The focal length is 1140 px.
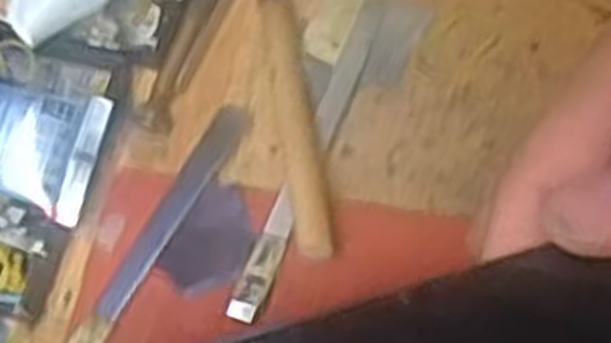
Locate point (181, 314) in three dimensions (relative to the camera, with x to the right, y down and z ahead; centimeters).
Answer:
(-4.0, 4.6, 36.6)

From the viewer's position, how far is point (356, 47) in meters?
0.41

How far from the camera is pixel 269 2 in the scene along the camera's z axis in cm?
41.8

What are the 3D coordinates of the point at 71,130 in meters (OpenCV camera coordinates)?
(-0.079, -0.014, 0.384)

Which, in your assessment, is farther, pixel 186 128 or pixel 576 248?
pixel 186 128

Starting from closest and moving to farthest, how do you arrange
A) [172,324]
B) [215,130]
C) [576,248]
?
[576,248]
[172,324]
[215,130]

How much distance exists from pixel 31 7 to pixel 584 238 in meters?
0.23

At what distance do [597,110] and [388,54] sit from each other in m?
0.15

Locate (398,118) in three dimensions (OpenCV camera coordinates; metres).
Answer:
(0.032, -0.018, 0.394)

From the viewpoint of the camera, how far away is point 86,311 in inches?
14.73

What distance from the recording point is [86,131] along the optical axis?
15.18 inches

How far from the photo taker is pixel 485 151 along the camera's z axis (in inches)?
15.16

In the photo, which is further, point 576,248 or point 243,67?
point 243,67

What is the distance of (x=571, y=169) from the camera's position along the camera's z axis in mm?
258

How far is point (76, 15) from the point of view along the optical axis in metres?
0.39

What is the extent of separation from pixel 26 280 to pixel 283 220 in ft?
0.29

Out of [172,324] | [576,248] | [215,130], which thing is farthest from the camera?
[215,130]

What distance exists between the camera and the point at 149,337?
1.194 ft

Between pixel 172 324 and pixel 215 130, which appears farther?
pixel 215 130

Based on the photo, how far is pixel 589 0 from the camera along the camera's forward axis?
0.40m

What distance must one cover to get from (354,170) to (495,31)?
71 mm

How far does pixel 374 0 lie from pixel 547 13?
0.06 m

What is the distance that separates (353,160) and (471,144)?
0.134ft
